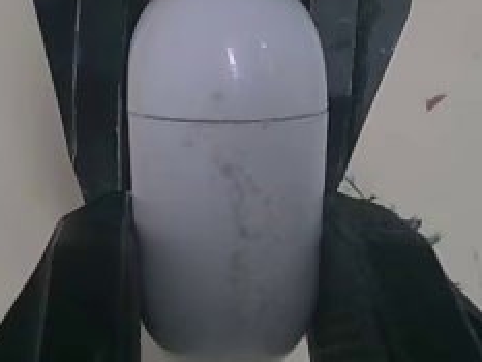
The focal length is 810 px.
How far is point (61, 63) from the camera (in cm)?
10.9
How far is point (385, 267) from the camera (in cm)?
7.3
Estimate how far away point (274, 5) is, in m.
0.084
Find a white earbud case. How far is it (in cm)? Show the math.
Position in the image: (224, 197)
Opposite edges: (131, 176), (323, 176)
Size in pixels = 323 - 131 = 192 px
Real size ≈ 2.0 cm
Depth = focal length × real size / size in pixels = 810 × 2.0 / 192 = 8.4 cm
